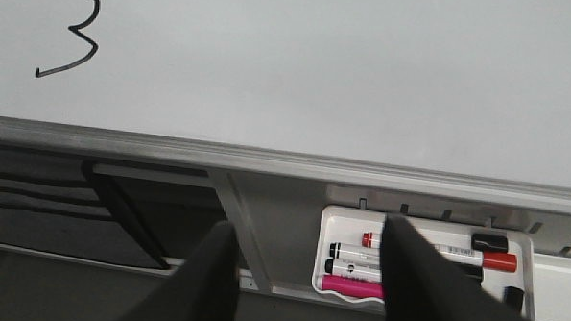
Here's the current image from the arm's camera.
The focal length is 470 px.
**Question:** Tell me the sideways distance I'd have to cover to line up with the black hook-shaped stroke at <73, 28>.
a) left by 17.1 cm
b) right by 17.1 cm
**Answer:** a

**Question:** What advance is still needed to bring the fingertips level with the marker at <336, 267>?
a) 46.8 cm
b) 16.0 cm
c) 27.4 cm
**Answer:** c

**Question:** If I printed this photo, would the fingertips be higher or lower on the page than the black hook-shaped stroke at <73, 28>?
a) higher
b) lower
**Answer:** b

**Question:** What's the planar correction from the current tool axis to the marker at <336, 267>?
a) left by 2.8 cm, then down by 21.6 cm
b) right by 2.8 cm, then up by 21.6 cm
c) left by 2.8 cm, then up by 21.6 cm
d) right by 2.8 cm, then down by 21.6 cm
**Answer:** d

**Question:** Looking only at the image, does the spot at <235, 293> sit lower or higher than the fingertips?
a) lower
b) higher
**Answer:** a

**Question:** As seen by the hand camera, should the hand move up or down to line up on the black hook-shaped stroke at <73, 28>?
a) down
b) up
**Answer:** b

